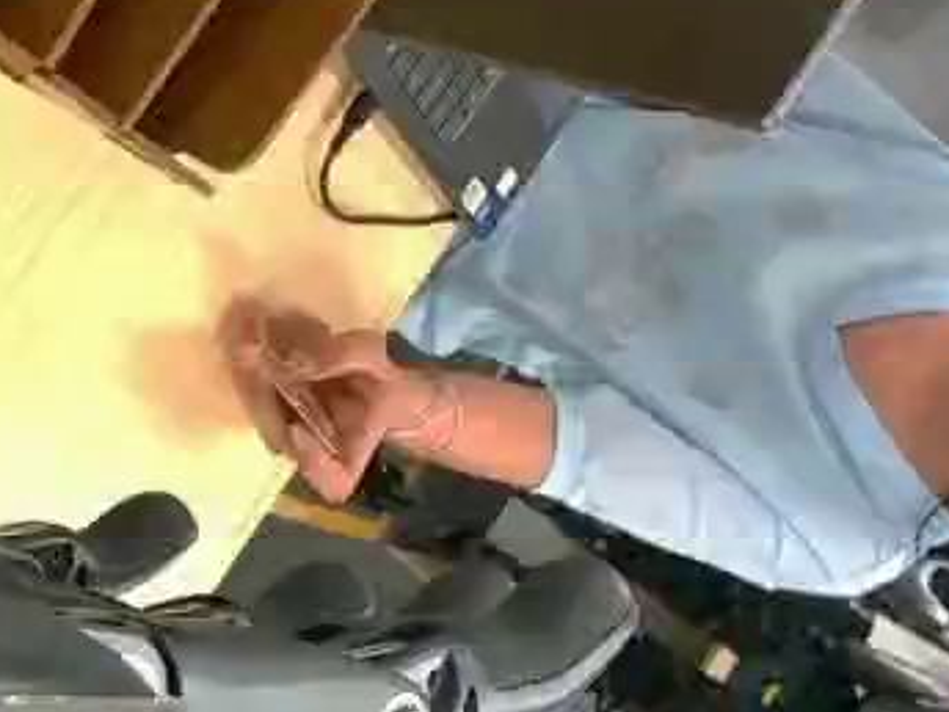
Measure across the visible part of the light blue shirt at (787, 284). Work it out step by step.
Actual size ≈ 40.4 cm
Edges: (605, 520), (914, 121)
Size in the image = √((914 - 605)² + (520 - 121)²) = 505 px
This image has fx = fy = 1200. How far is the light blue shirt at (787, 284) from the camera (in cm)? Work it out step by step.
Depth = focal length × actual size / size in the image = 1200 × 40.4 / 505 = 96.0 cm
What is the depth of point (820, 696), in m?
1.930
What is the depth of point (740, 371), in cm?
94.3
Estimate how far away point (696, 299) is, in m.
0.965
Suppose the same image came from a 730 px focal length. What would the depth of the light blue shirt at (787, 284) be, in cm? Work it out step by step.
Depth = focal length × actual size / size in the image = 730 × 40.4 / 505 = 58.4 cm
